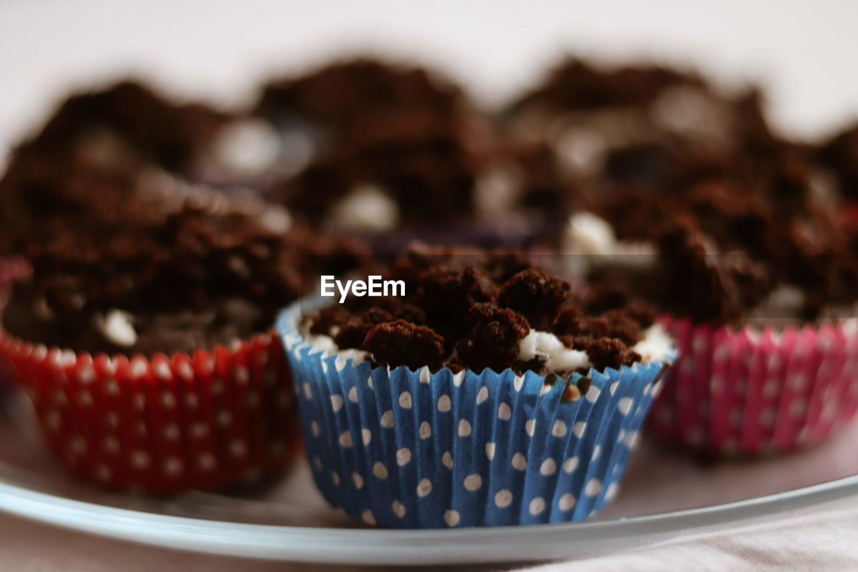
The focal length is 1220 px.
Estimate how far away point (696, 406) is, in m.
0.258
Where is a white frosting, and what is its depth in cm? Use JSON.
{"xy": [600, 244], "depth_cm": 27.0}
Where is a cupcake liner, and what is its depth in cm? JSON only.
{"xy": [462, 439], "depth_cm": 21.1}
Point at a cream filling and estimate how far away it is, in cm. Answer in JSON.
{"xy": [527, 349], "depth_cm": 20.9}
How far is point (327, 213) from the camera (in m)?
0.332
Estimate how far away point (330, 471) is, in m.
0.229
